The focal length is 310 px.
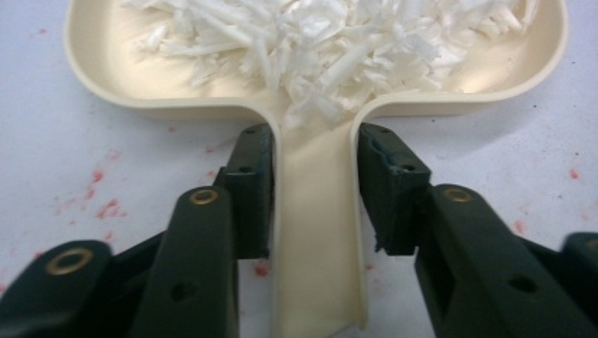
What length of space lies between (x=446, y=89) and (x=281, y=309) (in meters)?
0.088

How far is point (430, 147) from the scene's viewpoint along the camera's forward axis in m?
0.114

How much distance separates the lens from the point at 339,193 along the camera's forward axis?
0.097 metres

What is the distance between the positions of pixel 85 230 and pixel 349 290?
0.319ft

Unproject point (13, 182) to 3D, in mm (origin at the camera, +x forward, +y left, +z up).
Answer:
(117, 110, -5)

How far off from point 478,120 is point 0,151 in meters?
0.186

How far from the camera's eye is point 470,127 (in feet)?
0.380

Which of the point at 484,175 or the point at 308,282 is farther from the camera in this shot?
the point at 484,175

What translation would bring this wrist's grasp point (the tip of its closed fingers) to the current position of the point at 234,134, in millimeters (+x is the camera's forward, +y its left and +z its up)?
(5, 28, 8)

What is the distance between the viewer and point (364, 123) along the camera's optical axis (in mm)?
95

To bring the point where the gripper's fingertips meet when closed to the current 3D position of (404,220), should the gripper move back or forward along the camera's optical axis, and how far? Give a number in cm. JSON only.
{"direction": "back", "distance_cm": 3.9}

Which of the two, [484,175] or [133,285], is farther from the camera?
[484,175]

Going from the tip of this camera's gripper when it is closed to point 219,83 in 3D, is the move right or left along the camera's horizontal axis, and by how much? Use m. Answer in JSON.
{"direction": "left", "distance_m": 0.033}

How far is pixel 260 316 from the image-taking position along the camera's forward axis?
4.11 inches

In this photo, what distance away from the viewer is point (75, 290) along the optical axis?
0.145 feet

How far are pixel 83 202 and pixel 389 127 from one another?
0.382 feet

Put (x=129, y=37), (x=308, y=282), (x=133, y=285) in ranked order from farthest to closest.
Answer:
(x=129, y=37), (x=308, y=282), (x=133, y=285)

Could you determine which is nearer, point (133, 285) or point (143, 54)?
point (133, 285)

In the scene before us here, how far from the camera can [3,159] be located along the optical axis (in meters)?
0.119

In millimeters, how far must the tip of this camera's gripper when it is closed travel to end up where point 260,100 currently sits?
26

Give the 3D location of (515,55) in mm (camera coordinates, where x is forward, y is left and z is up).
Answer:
(103, -74, 39)

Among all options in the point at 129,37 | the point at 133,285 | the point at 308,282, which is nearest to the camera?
the point at 133,285

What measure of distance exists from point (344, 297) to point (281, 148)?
49mm

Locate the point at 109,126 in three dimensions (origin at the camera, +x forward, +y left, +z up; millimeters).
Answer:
(120, 75, 17)

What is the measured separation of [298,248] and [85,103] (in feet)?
0.341

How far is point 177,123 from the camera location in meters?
0.118

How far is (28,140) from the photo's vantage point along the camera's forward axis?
120mm
